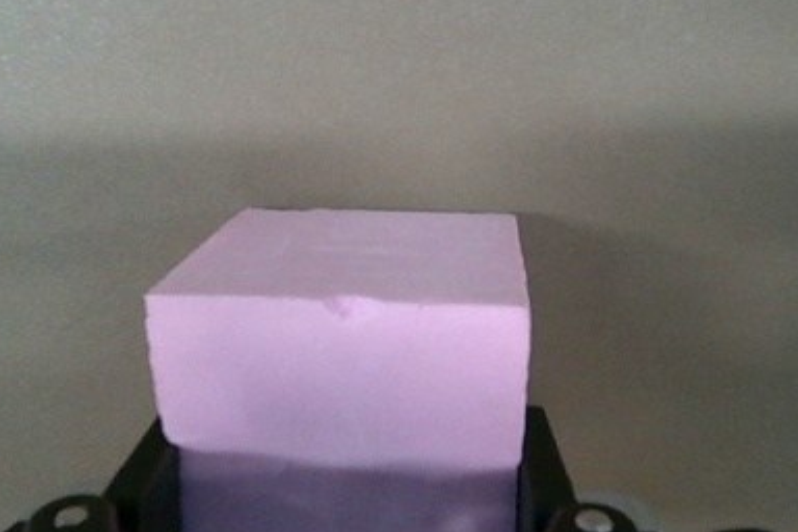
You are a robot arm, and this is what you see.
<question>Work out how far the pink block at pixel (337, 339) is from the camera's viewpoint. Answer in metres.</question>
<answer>0.128 m.</answer>
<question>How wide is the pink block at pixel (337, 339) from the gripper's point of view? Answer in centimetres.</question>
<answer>6.1 cm.</answer>
